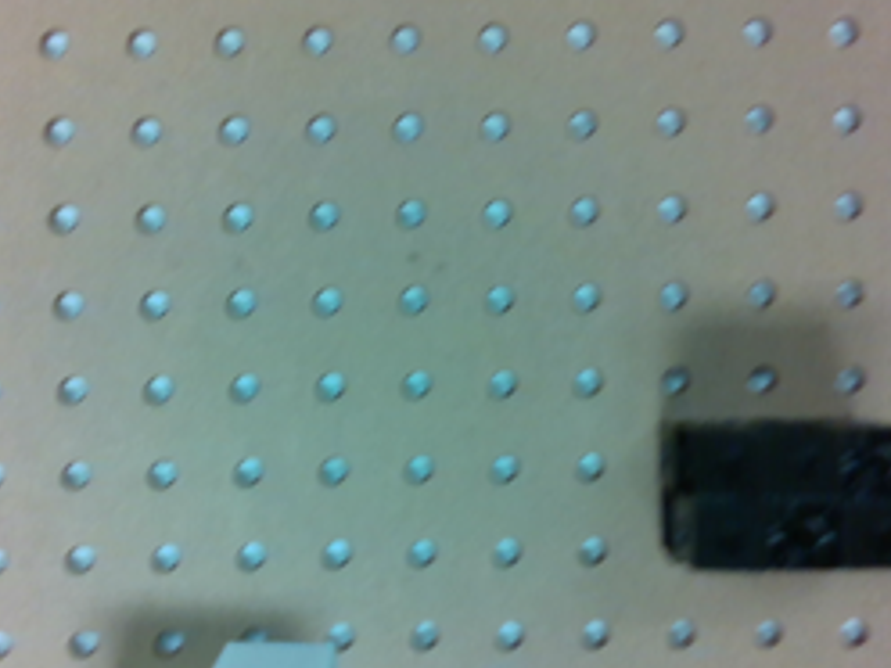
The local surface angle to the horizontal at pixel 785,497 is 2°.
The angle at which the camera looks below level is 87°.
